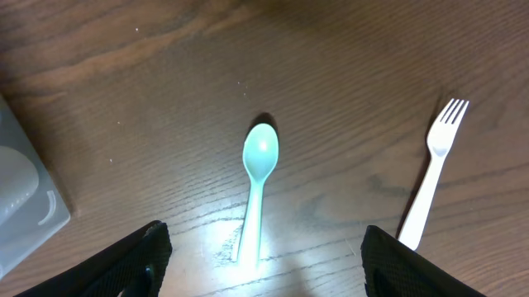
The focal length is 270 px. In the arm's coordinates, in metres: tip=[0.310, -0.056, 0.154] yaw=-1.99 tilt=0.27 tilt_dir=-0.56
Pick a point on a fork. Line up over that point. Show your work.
Fork: at (441, 134)
Where the gripper would land: (256, 157)
Gap right in the image: about 0.174 m
Gap up in the image: about 0.020 m
Image right, in the arm's axes = (cos(yaw), sin(yaw)) = (cos(-1.99), sin(-1.99)) = (-0.407, -0.913)
Image up, in the arm's axes = (-sin(yaw), cos(yaw)) = (0.913, -0.407)
Move = gap right * image right + gap up * image up = 0.174 * (-0.407, -0.913) + 0.020 * (0.913, -0.407) = (-0.053, -0.167) m
Goal = tip + move = (0.310, -0.056) + (-0.053, -0.167) = (0.257, -0.223) m
Length of the move = sqrt((-0.053)^2 + (-0.167)^2) = 0.175 m
Lined up before moving (within 0.02 m)? 0.175 >= 0.02, so no
